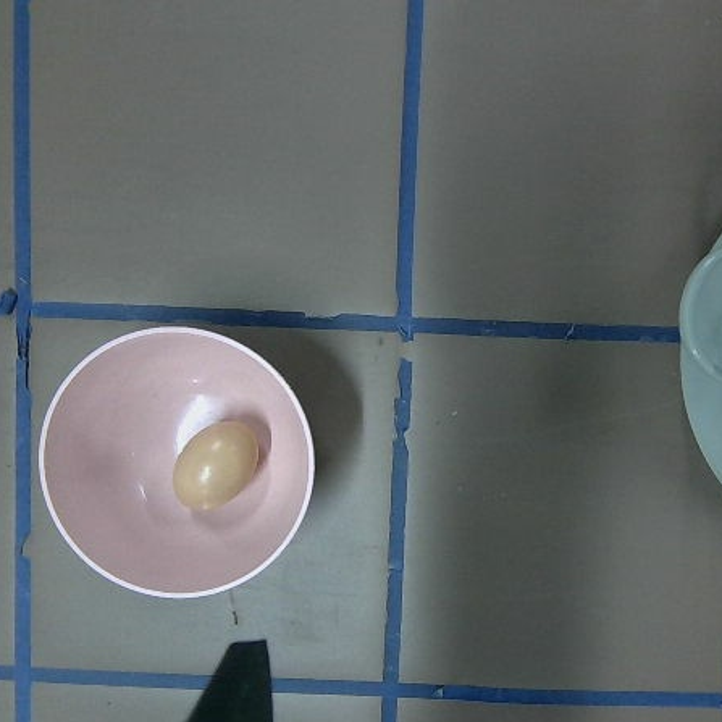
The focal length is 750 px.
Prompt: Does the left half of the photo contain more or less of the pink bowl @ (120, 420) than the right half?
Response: more

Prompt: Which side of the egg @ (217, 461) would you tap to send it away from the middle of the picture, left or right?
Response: right

